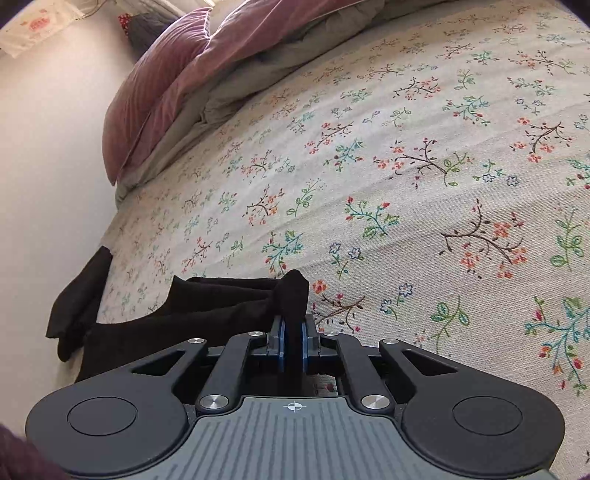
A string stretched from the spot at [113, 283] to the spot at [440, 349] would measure 656 millimetres.
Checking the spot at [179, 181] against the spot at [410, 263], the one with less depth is the spot at [410, 263].
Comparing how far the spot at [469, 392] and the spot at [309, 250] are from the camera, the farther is the spot at [309, 250].
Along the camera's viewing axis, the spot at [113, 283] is 539 millimetres out.
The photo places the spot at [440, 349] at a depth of 121 millimetres.
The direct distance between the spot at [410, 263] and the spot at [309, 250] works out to 82 millimetres.
